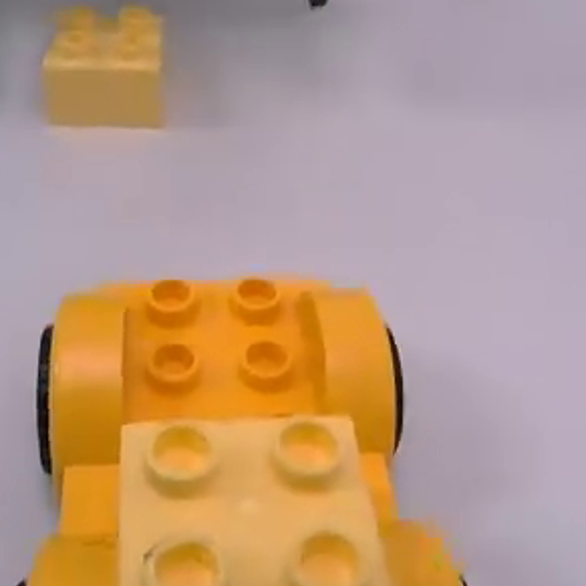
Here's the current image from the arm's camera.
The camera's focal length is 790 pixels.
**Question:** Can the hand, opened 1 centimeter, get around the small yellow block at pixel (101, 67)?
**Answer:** No

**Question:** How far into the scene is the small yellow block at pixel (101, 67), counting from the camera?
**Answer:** 219 millimeters

